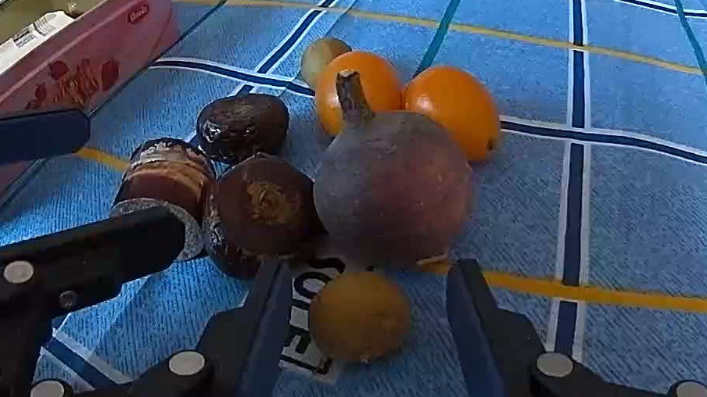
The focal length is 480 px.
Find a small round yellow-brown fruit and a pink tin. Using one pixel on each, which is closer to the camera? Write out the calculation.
Small round yellow-brown fruit: at (361, 312), depth ~ 11.7 cm
Pink tin: at (123, 26), depth ~ 23.8 cm
Compare the depths: 11.7 < 23.8
Closer to the camera: small round yellow-brown fruit
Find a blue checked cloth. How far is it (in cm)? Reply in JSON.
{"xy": [683, 207], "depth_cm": 15.2}
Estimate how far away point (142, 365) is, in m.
0.121
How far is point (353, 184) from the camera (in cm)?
13.0
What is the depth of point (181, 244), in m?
0.123
